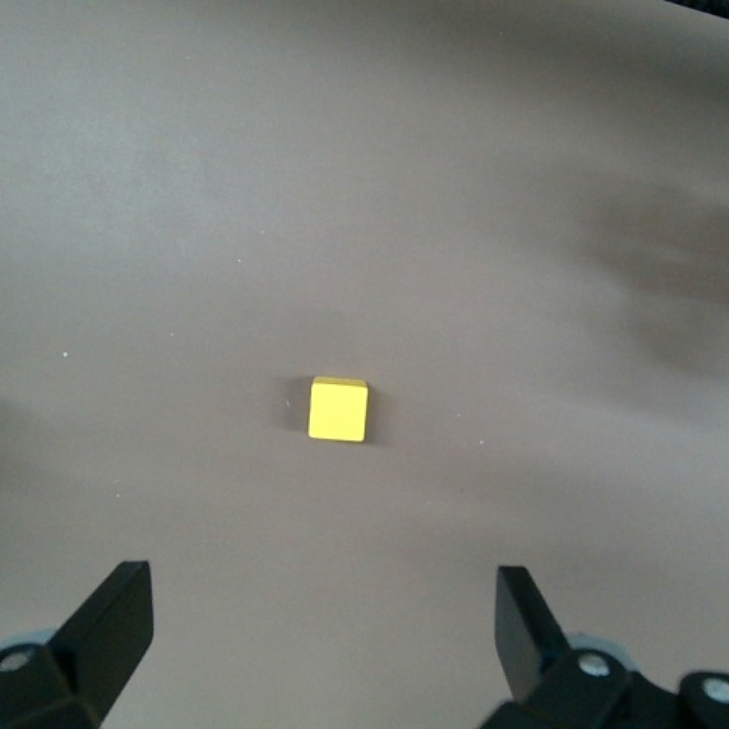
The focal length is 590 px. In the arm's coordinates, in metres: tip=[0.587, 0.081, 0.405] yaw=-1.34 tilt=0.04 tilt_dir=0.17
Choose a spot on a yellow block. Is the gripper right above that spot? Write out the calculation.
Yellow block: pixel (339, 401)
Spot straight below the gripper: (351, 402)
Gap right in the image ≈ -0.011 m
Gap up in the image ≈ 0.001 m
Image right, in the arm's axes = (cos(yaw), sin(yaw)) = (cos(-1.34), sin(-1.34)) = (0.229, -0.973)
Image up, in the arm's axes = (-sin(yaw), cos(yaw)) = (0.973, 0.229)
Move = gap right × image right + gap up × image up = -0.011 × (0.229, -0.973) + 0.001 × (0.973, 0.229) = (-0.002, 0.011) m
New position = tip + move = (0.587, 0.081) + (-0.002, 0.011) = (0.585, 0.092) m
Length of the move = √((-0.002)² + 0.011²) = 0.011 m
Lined up (within 0.02 m)? 0.011 < 0.02, so yes
